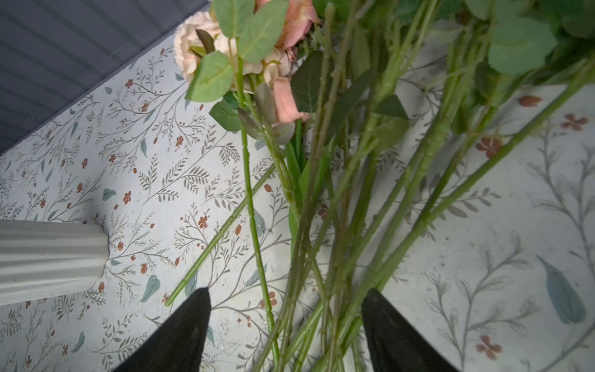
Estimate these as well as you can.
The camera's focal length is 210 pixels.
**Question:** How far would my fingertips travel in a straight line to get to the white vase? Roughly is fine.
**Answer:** 29 centimetres

